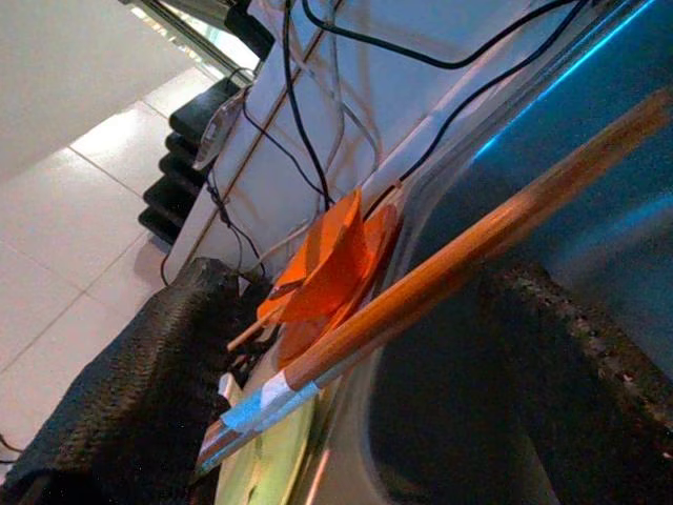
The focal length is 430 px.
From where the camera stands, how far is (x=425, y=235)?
0.419 m

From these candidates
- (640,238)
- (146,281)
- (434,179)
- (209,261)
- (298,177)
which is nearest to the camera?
(209,261)

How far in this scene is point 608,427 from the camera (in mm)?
61

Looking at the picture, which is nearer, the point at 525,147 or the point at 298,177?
the point at 525,147

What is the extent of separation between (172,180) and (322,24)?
0.534 meters

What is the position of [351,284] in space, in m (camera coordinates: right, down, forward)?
(0.015, 0.040, 0.448)

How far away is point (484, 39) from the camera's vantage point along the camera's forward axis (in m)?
0.433

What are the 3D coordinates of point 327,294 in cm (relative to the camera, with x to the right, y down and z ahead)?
(-1.0, 4.9, 43.5)

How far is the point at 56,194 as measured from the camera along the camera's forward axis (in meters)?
0.932

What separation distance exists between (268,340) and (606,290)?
1.484 feet

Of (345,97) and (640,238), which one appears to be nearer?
(640,238)

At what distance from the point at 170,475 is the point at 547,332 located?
0.067 m

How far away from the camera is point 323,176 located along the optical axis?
0.526m

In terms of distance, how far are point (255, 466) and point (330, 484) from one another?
94mm

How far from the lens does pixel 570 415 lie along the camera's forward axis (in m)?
0.069

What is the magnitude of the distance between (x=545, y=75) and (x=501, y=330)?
0.363 m

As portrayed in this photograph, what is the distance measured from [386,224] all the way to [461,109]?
0.166 meters

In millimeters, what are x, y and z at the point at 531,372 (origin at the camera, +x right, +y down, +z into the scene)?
(37, 24, 79)

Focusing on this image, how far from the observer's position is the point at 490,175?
0.415 metres

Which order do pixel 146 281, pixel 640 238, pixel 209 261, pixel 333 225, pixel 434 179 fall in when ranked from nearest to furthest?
1. pixel 209 261
2. pixel 640 238
3. pixel 434 179
4. pixel 333 225
5. pixel 146 281

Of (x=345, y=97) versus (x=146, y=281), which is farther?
(x=146, y=281)

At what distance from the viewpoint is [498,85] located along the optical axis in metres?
0.444

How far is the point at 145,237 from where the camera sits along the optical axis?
98.9 centimetres
